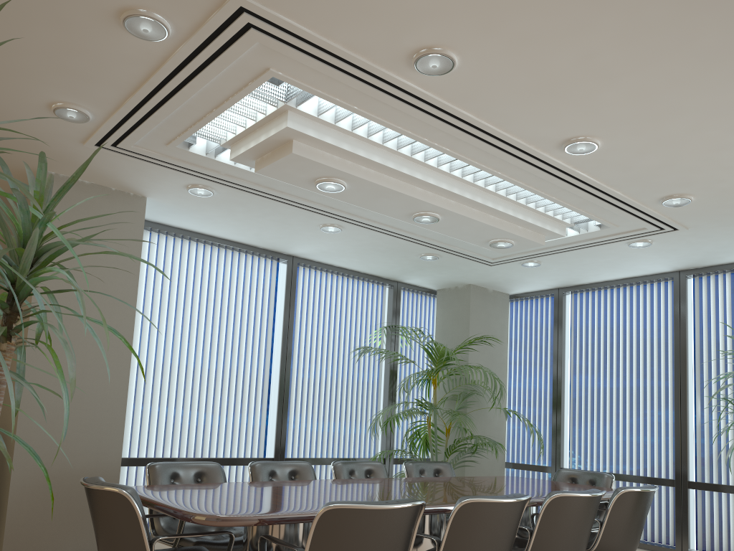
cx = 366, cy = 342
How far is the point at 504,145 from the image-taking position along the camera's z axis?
13.3 ft

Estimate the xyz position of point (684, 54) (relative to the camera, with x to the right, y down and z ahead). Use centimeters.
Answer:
(151, -137, 300)

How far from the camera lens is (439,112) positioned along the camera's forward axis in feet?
12.0

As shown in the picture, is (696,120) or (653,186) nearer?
(696,120)

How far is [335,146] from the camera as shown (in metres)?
3.98

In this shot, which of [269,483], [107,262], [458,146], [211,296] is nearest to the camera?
[458,146]

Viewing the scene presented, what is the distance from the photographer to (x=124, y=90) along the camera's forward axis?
362 centimetres

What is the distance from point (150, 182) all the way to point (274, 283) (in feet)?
7.33

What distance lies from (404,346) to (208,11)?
5837mm

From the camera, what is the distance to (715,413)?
658 centimetres

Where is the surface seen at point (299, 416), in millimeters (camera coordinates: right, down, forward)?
(-771, 847, 7273)

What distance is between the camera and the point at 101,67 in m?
3.39

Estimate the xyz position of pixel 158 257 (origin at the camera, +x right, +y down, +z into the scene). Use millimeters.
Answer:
(-2064, -845, 6243)

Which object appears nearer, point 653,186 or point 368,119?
point 368,119

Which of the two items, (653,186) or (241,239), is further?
(241,239)

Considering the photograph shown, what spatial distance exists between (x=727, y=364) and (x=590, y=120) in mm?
4090

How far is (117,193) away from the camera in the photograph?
17.3 ft

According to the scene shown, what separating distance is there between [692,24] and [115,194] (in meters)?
4.32

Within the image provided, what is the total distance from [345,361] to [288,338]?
92 centimetres

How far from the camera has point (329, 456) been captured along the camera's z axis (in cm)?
745

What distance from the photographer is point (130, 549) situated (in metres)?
3.13

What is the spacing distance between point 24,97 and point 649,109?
11.9 ft

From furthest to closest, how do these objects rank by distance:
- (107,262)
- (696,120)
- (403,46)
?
(107,262)
(696,120)
(403,46)
